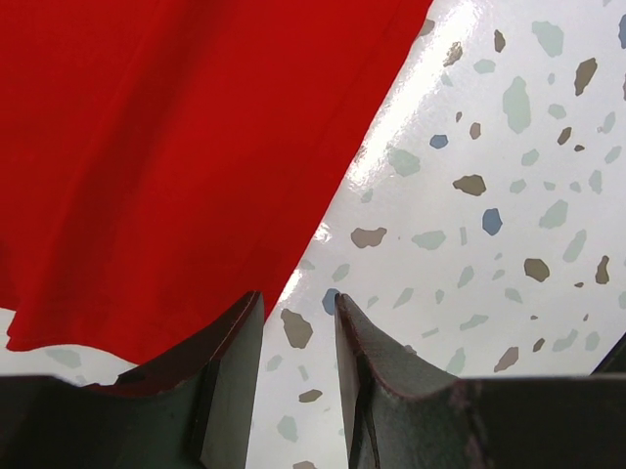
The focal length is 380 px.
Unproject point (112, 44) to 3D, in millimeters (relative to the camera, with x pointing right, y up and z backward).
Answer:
(-86, 81, -158)

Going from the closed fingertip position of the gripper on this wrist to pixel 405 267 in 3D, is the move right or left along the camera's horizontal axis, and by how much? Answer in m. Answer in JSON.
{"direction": "right", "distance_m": 0.056}

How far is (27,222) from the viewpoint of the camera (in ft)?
0.560

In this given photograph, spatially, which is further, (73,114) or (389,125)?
(389,125)

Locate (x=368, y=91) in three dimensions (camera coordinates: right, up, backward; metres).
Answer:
(0.024, 0.070, -0.183)

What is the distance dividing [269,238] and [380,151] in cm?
7.2

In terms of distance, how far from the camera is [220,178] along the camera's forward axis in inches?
7.19

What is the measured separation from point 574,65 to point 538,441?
0.755ft

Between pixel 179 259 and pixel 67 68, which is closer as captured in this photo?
pixel 67 68

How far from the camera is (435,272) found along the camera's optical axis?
0.217 metres

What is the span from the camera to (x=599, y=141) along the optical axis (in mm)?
211

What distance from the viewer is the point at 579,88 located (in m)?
0.201

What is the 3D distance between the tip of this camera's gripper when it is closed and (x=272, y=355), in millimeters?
80

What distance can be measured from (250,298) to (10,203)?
0.123 m

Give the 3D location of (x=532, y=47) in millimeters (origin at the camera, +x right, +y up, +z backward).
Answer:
(108, 97, -191)

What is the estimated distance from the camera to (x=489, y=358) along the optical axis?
23.9 centimetres

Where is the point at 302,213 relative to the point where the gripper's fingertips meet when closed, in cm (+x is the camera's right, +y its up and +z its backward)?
(0.0, 3.7, -4.6)

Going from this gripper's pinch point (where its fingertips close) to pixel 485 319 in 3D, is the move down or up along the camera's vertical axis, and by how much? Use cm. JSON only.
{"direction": "down", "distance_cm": 2.5}

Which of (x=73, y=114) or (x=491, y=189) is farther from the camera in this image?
(x=491, y=189)

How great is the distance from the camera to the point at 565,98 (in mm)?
201

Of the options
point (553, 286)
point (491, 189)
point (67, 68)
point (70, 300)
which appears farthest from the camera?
point (553, 286)

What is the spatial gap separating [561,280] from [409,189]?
11.9 cm

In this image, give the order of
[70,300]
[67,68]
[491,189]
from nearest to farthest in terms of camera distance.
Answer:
[67,68], [70,300], [491,189]

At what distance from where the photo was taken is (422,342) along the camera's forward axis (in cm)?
22.8

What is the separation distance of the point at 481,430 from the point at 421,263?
0.618ft

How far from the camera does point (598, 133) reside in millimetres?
210

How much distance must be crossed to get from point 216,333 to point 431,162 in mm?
147
